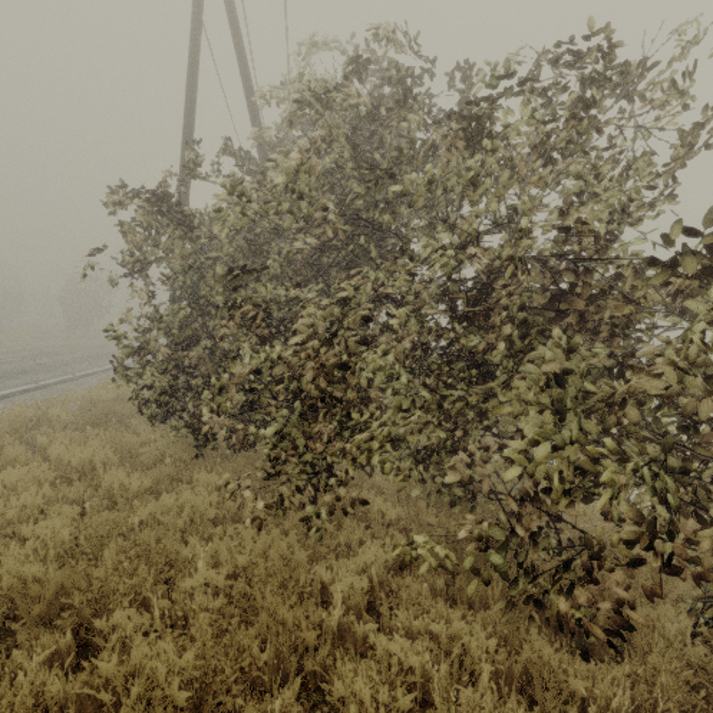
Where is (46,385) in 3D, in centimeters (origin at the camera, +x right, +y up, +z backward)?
(-944, -89, -1339)

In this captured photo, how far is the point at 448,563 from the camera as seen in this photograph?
4.32 meters

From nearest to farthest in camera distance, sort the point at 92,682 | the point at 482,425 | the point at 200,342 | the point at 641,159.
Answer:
1. the point at 92,682
2. the point at 641,159
3. the point at 482,425
4. the point at 200,342

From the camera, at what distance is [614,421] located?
3433 millimetres

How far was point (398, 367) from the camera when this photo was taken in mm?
3581

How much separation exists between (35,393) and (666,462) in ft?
47.3

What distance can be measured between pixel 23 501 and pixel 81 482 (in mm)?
2069

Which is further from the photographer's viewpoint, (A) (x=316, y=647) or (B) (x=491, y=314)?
(B) (x=491, y=314)

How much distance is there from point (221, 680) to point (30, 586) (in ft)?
5.96

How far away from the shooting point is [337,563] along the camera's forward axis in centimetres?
459

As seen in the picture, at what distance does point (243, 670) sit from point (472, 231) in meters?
4.00

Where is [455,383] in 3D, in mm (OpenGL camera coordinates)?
(1028, -299, -4889)

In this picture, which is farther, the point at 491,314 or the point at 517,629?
the point at 491,314

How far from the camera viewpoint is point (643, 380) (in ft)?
10.1

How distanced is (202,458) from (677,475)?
5.84 metres

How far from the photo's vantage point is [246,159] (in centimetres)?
865

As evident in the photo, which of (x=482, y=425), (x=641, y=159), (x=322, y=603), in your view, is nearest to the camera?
(x=641, y=159)

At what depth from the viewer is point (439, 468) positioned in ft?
18.9

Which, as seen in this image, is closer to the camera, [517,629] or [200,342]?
[517,629]

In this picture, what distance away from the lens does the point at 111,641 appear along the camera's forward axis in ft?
10.3

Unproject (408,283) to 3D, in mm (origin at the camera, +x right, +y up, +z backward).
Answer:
(493, 704, -4584)

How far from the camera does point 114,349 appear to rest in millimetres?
24589
